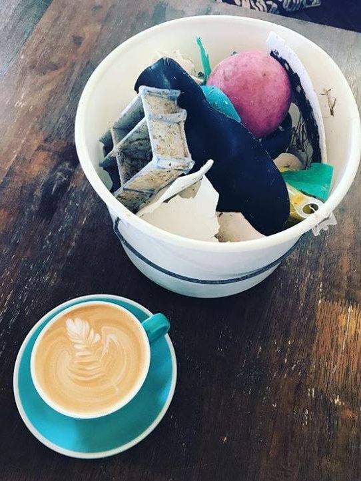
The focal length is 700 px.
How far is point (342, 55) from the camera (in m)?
0.815
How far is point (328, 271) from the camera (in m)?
0.700
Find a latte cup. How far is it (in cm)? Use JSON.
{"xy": [93, 358], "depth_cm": 59.2}
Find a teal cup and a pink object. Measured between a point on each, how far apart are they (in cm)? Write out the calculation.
Teal cup: pixel (147, 336), depth ≈ 60.4 cm
Pink object: pixel (254, 89), depth ≈ 64.2 cm
Offset across the image ≈ 24.1 cm
Depth offset = 64.2 - 60.4 = 3.8 cm
Distance = √(offset across the image² + depth offset²) = √(24.1² + 3.8²) = 24.4 cm
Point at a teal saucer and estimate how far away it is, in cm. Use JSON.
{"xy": [105, 426], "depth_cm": 61.3}
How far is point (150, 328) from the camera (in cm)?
60.6
